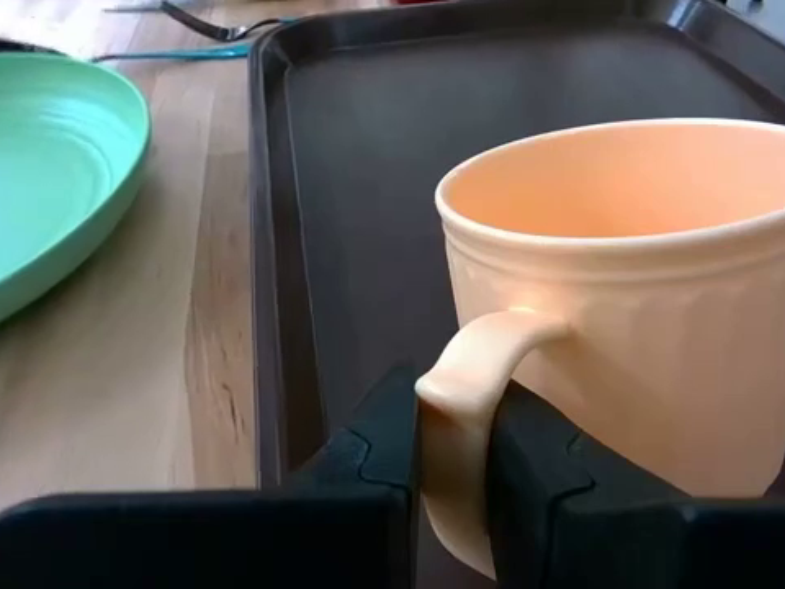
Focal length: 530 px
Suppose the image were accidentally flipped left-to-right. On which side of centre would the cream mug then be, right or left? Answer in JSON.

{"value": "left"}

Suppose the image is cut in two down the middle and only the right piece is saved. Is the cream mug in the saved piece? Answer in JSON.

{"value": "yes"}

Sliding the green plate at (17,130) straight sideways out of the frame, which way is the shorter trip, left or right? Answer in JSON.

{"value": "left"}

